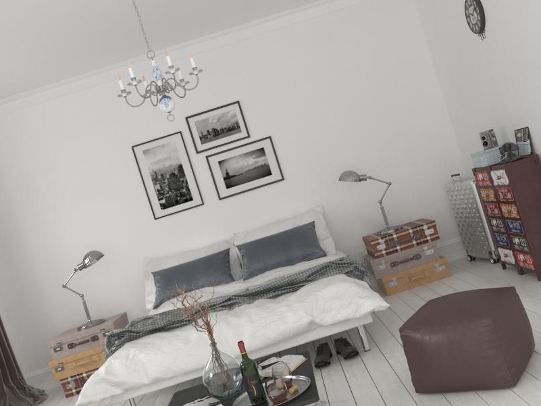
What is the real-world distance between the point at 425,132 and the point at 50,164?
13.1ft

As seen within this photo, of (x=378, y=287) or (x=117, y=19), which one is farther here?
(x=378, y=287)

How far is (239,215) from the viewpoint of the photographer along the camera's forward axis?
6353 millimetres

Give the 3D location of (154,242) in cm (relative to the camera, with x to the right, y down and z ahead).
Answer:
(-123, 42, 636)

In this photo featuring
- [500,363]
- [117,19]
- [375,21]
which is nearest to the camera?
[500,363]

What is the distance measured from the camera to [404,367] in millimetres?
3606

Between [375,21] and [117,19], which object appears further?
[375,21]

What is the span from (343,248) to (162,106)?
303 centimetres

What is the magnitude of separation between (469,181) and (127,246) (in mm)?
3528

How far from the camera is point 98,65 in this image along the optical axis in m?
6.15

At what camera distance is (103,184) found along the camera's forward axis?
6.36m

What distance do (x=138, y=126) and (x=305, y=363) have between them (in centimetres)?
387

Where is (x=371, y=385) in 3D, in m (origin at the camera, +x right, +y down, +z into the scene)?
(0.59, 1.07, 3.49)

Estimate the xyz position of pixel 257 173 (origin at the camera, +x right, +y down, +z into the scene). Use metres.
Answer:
(-0.13, -0.31, 6.34)

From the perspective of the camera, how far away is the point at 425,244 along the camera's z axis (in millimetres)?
5623

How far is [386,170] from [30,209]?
12.4 ft

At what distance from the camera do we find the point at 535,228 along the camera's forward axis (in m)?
4.52

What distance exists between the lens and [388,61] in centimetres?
632

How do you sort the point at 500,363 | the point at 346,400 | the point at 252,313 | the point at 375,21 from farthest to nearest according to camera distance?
the point at 375,21, the point at 252,313, the point at 346,400, the point at 500,363

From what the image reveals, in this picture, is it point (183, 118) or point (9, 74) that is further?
point (183, 118)

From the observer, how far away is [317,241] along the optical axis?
5.74 meters

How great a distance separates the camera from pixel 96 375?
159 inches

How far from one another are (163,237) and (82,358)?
145 cm
